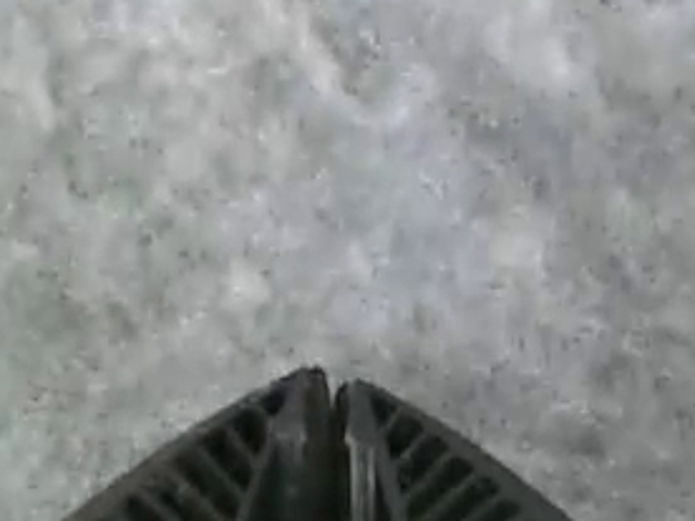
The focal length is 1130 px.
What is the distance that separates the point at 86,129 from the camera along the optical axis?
13.7 centimetres

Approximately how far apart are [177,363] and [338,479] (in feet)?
0.101

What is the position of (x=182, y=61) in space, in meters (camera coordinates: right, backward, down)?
(-0.020, -0.139, -0.024)

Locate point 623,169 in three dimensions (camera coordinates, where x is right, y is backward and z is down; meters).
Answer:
(0.037, -0.148, -0.012)

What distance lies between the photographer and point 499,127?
14.5 centimetres

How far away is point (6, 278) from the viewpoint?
13.5cm

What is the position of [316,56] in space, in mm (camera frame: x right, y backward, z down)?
(-4, -142, -26)

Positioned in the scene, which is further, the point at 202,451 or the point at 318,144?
the point at 318,144

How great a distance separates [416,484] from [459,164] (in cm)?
4.9

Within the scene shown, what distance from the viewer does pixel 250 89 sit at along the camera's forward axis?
0.141 m

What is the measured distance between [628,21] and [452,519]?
0.252ft

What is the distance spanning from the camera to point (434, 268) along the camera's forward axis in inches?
5.63

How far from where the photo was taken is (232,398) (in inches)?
5.45

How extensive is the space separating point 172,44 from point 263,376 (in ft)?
0.138

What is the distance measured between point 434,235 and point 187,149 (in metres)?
0.032

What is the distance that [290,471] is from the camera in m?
0.111

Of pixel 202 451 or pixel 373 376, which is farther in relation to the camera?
pixel 373 376

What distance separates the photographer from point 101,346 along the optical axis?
0.447ft

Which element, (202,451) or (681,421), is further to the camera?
(681,421)

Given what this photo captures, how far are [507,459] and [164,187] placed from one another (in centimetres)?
5.5

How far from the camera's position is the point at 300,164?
14.1 centimetres
